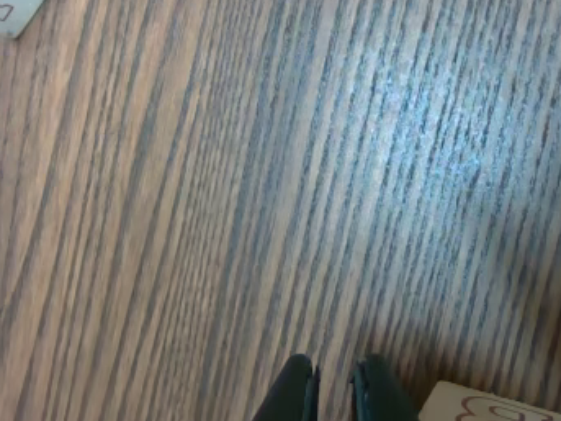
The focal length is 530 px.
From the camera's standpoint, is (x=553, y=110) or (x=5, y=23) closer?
(x=553, y=110)

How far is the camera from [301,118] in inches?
5.01

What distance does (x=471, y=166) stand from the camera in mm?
109

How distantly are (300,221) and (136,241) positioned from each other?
49mm

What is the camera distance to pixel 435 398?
0.329 ft

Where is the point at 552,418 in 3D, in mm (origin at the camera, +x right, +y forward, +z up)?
(51, 96, -39)

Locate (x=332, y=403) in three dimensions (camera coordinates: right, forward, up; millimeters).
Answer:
(12, 123, -44)

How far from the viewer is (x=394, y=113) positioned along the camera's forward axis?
11.7cm

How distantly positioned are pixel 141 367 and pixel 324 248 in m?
0.06

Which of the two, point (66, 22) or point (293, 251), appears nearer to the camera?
point (293, 251)

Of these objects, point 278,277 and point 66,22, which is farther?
point 66,22

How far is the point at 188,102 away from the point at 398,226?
65 millimetres

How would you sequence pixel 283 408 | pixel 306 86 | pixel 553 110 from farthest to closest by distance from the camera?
pixel 306 86, pixel 553 110, pixel 283 408

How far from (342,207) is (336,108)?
0.076 feet

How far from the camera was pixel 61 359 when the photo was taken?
16.1 cm

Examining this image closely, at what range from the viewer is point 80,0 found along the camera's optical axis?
0.524 ft

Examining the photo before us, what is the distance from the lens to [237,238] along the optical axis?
0.14 m

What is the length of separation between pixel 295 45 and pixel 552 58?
0.06 meters

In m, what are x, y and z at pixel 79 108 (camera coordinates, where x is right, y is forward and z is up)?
(-0.058, 0.159, 0.029)

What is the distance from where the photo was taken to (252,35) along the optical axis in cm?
13.3

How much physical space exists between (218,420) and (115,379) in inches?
1.33

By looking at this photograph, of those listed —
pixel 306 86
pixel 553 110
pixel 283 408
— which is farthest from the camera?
pixel 306 86

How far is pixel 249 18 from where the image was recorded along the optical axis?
0.439ft
